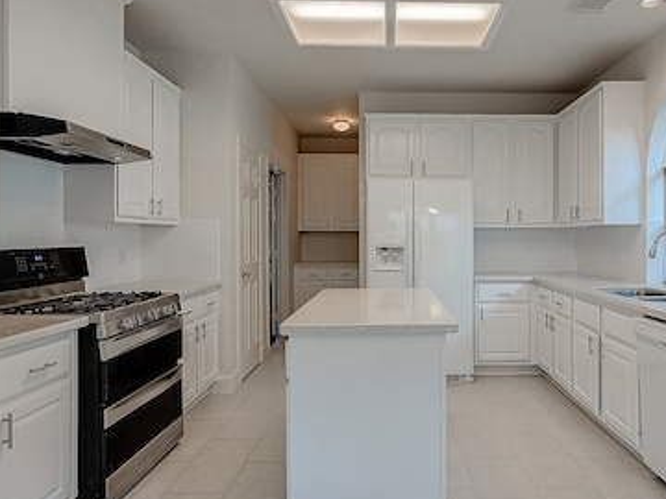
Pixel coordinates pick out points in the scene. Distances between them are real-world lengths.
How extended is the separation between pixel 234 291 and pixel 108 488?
204 centimetres

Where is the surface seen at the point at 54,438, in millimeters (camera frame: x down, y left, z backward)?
(756, 1089, -2268)

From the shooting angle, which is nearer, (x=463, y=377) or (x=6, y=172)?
(x=6, y=172)

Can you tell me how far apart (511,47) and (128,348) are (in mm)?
3218

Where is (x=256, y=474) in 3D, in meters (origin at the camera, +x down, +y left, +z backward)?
(1.16, 0.38, -2.80)

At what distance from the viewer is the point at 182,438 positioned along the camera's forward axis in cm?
331

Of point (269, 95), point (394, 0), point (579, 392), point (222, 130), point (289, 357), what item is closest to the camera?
point (289, 357)

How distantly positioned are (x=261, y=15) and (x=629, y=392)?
3.16m

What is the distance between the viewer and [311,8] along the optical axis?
2.90 metres

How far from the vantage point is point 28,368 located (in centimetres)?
211

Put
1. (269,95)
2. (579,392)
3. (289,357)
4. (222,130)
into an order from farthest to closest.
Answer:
(269,95) → (222,130) → (579,392) → (289,357)

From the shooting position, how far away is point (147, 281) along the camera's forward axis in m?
4.12

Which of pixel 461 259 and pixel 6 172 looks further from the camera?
pixel 461 259

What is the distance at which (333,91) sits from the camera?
17.0ft

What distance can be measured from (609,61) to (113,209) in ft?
12.7

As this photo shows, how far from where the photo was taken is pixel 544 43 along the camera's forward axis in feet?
12.0

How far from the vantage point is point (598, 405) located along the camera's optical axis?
3115mm

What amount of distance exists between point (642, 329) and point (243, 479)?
7.06ft

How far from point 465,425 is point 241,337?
6.74ft

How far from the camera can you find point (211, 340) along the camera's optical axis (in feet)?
13.4

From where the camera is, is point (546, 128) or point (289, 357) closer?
point (289, 357)

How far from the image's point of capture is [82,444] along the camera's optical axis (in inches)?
95.4

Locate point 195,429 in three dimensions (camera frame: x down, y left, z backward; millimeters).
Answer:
(1142, 845, -3481)
